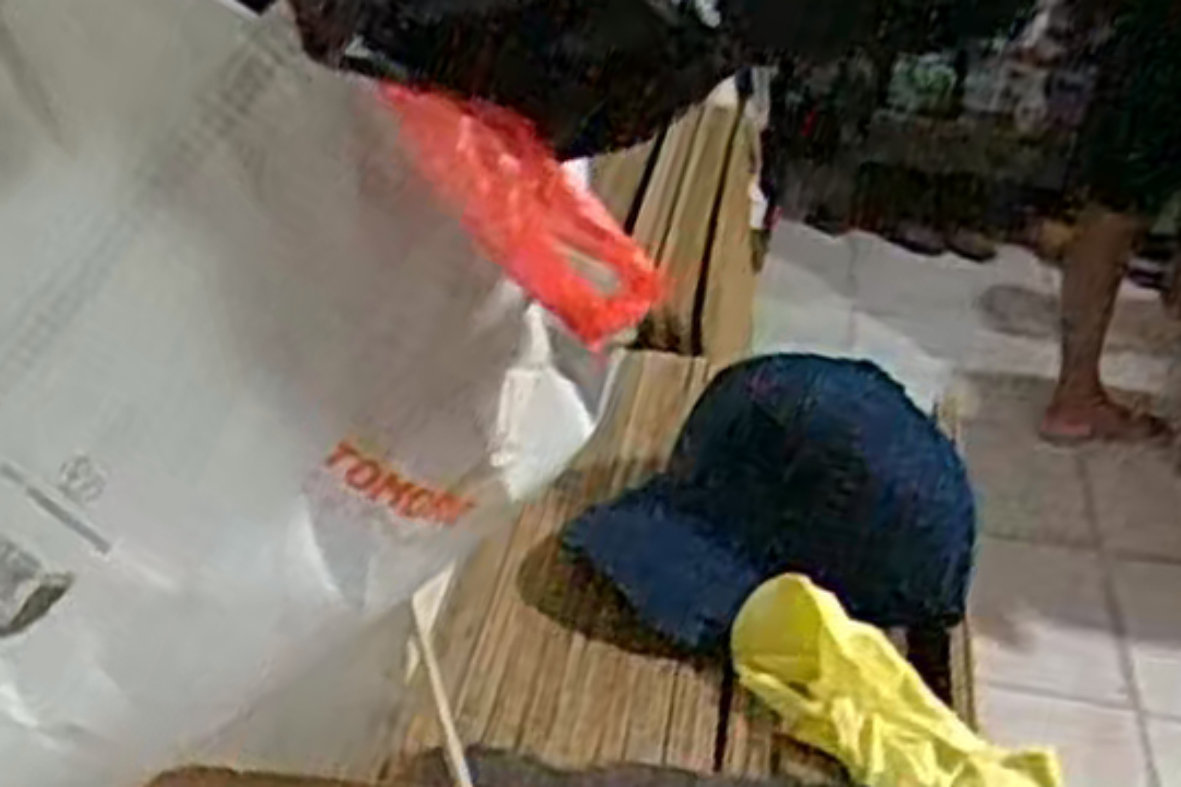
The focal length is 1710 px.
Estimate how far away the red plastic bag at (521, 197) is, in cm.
37.7
